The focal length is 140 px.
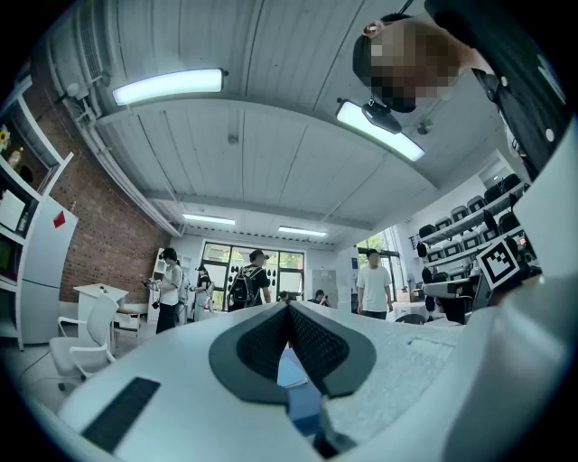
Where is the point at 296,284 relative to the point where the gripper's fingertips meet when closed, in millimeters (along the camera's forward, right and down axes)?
(4770, 231, 1890)

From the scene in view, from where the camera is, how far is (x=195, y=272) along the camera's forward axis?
3.678 meters

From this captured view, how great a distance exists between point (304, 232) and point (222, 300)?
3.428 m

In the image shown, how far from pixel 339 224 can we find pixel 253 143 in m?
2.620

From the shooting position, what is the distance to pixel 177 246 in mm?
3848

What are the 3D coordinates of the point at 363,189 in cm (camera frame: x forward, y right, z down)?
(236.4, 140.0, -81.9)

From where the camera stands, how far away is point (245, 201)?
9.296ft

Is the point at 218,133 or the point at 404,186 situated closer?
the point at 218,133

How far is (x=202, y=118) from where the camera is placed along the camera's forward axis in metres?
1.211

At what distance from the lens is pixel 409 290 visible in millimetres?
5524

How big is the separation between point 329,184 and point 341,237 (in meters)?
2.865

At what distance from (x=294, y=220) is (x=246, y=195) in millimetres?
1493

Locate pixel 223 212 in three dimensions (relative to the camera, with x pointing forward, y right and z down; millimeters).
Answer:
(3307, -1727, -523)

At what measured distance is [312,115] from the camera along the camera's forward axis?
3.754 ft

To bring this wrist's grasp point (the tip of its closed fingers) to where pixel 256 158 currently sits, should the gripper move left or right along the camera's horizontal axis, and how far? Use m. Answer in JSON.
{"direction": "left", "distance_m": 0.500}

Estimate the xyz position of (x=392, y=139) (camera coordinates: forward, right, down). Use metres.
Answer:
(1.097, 1.103, -1.011)

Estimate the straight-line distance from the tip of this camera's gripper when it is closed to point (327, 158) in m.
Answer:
2.114

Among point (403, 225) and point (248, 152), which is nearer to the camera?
point (248, 152)

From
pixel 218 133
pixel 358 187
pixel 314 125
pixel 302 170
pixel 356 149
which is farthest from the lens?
pixel 358 187

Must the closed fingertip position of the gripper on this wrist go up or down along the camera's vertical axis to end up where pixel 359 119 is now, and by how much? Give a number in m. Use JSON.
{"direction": "up", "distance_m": 1.112}

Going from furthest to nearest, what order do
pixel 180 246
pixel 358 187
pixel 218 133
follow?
pixel 180 246 > pixel 358 187 > pixel 218 133

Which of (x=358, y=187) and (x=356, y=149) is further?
(x=358, y=187)

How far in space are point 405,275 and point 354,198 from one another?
681.8cm

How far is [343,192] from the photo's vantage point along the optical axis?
8.153 ft

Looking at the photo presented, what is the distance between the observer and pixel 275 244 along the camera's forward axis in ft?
16.322

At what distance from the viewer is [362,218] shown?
3372 mm

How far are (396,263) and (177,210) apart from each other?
997.2cm
